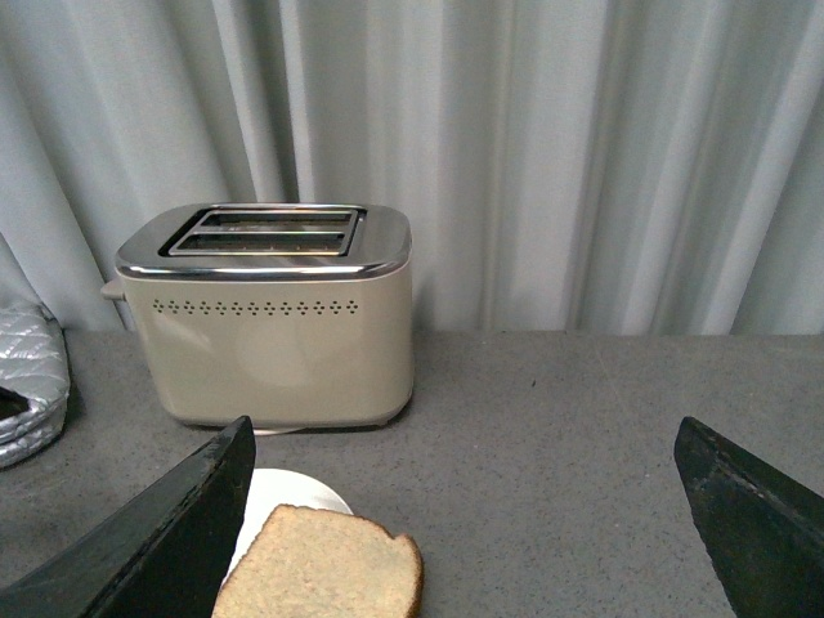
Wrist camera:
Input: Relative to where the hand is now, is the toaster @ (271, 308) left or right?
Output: Left
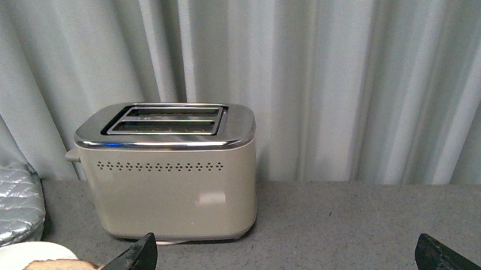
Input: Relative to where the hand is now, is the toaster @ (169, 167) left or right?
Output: Left
